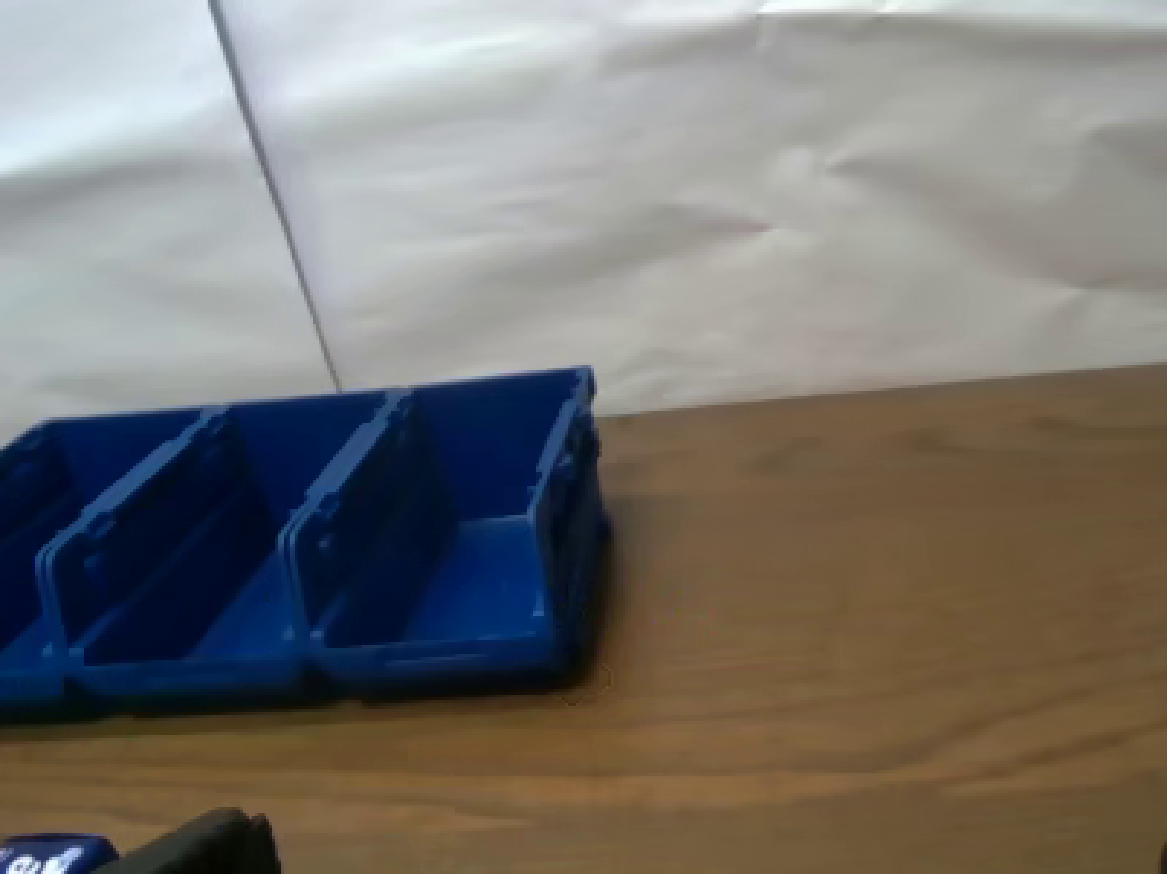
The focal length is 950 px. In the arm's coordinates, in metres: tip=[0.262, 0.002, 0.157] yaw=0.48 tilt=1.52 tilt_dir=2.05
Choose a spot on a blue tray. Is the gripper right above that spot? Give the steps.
Blue tray: pixel (125, 580)
Where the gripper would land: below the picture
Offset right in the picture ≈ -0.276 m
Offset up in the picture ≈ 0.260 m
Picture right, in the arm's axes = (cos(yaw), sin(yaw)) = (cos(0.48), sin(0.48)) = (0.887, 0.462)
Picture up, in the arm's axes = (-sin(yaw), cos(yaw)) = (-0.462, 0.887)
Move = offset right × picture right + offset up × picture up = -0.276 × (0.887, 0.462) + 0.260 × (-0.462, 0.887) = (-0.365, 0.103) m
New position = tip + move = (0.262, 0.002) + (-0.365, 0.103) = (-0.103, 0.105) m
Length of the move = √((-0.365)² + 0.103²) = 0.379 m
Lined up (within 0.02 m)? 0.379 ≥ 0.02, so no
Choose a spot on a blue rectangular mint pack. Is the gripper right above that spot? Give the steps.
Blue rectangular mint pack: pixel (41, 863)
Where the gripper would land: below the picture
Offset right in the picture ≈ -0.243 m
Offset up in the picture ≈ 0.132 m
Picture right, in the arm's axes = (cos(yaw), sin(yaw)) = (cos(0.48), sin(0.48)) = (0.887, 0.462)
Picture up, in the arm's axes = (-sin(yaw), cos(yaw)) = (-0.462, 0.887)
Move = offset right × picture right + offset up × picture up = -0.243 × (0.887, 0.462) + 0.132 × (-0.462, 0.887) = (-0.277, 0.005) m
New position = tip + move = (0.262, 0.002) + (-0.277, 0.005) = (-0.015, 0.007) m
Length of the move = √((-0.277)² + 0.005²) = 0.277 m
Lined up (within 0.02 m)? 0.277 ≥ 0.02, so no
